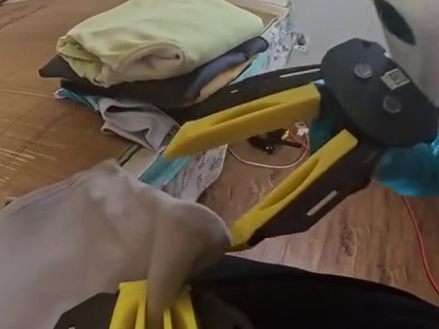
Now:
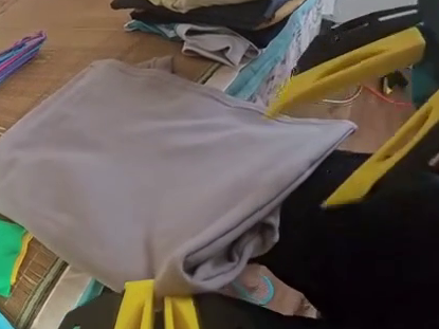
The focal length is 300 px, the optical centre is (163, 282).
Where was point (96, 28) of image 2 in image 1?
[30, 91]
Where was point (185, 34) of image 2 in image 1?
[106, 111]
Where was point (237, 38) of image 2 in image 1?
[161, 117]
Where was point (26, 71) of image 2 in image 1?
out of view
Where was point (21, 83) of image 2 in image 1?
out of view
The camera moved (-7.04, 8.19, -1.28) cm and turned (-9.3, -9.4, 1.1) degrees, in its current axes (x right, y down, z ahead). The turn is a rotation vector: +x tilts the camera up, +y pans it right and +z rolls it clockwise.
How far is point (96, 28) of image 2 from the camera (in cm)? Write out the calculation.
In image 1: (30, 91)
Lens distortion: too large to triangulate
Depth ≈ 56.2 cm
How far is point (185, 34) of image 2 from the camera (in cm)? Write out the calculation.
In image 1: (106, 111)
Lens distortion: too large to triangulate
Depth ≈ 42.6 cm
